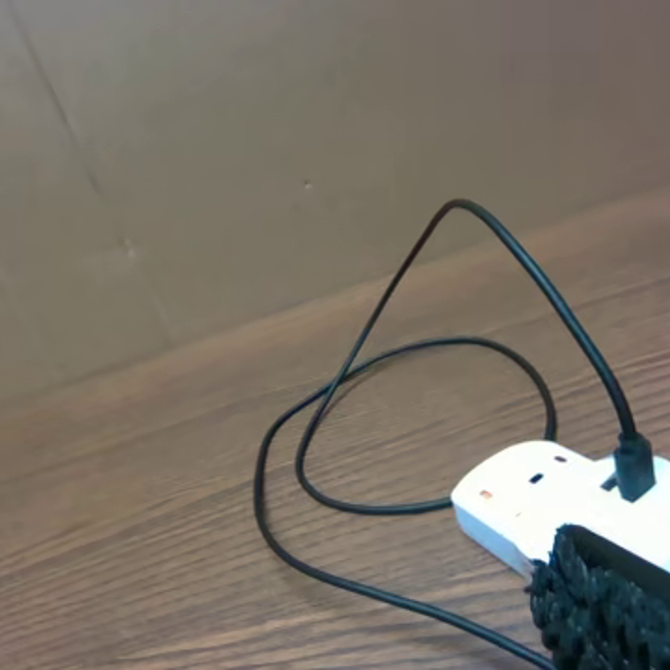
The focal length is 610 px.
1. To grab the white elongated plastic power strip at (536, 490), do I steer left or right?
Right
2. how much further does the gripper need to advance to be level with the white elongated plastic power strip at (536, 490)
About 16.1 centimeters
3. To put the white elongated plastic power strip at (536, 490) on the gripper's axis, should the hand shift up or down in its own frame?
Down
